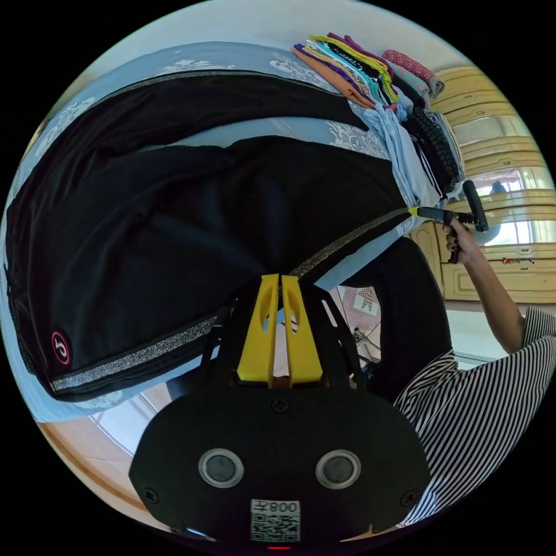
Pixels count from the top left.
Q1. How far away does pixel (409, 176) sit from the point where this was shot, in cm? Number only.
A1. 32.7

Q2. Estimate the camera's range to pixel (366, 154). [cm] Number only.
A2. 27.6

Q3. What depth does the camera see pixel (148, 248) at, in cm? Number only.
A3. 13.1

